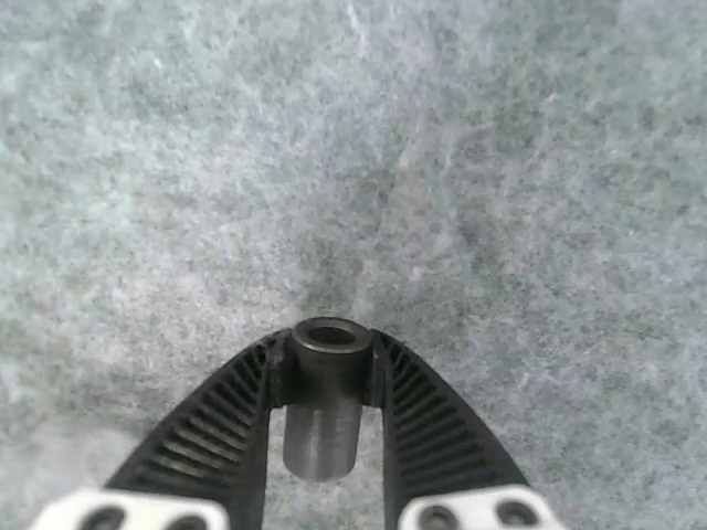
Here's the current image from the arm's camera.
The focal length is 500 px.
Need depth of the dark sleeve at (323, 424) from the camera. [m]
0.116 meters.
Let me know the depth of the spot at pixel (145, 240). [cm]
13.1 centimeters.
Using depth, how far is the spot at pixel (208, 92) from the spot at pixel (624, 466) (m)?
0.154 meters.
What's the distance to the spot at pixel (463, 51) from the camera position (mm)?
121 millimeters.
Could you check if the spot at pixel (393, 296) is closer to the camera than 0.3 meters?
Yep.
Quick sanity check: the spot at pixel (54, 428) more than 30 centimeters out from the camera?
Nope.
